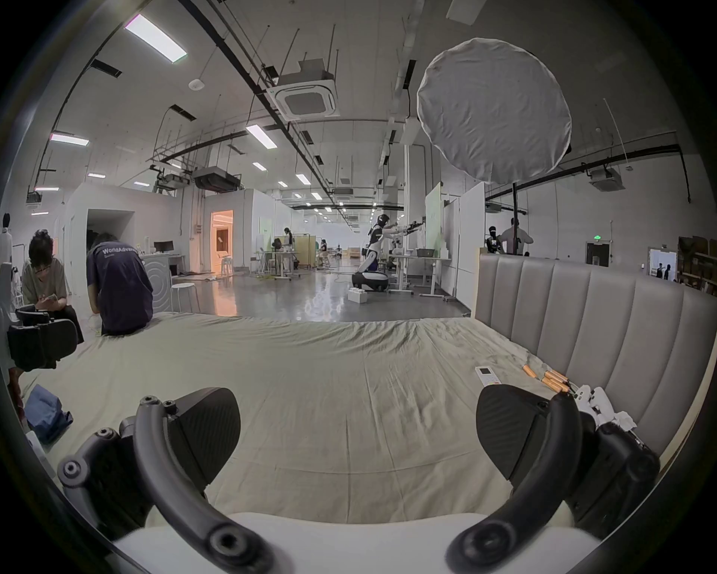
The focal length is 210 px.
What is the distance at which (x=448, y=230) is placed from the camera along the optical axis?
375.5 centimetres

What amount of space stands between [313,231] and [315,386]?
689.0 cm

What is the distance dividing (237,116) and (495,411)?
21.252 feet

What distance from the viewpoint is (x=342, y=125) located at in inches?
212.21

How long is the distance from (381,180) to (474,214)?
17.430 feet

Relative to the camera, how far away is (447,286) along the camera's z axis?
3.786 metres

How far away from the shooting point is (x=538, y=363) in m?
0.513

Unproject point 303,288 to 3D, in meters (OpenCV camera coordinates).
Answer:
(-1.184, 0.032, 4.458)

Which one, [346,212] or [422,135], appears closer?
[422,135]

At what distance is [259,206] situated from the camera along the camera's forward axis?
21.471 feet

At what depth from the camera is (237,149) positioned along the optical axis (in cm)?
549.1

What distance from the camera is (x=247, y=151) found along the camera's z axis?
5.747 m

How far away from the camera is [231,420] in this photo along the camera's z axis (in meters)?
0.073

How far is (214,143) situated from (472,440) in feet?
21.252

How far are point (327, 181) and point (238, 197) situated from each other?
10.769ft

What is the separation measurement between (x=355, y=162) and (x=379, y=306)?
5.995 m

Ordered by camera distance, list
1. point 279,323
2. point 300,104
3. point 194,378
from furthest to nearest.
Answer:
point 300,104 > point 279,323 > point 194,378

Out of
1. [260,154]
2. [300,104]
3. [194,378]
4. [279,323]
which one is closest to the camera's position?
[194,378]

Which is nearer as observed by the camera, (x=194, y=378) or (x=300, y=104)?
(x=194, y=378)

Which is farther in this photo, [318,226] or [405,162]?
[318,226]

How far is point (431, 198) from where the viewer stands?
4.043m

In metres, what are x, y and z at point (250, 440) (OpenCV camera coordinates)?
(-0.208, 0.295, 0.302)

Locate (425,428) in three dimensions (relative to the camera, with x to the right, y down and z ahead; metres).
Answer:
(0.139, 0.292, 0.362)
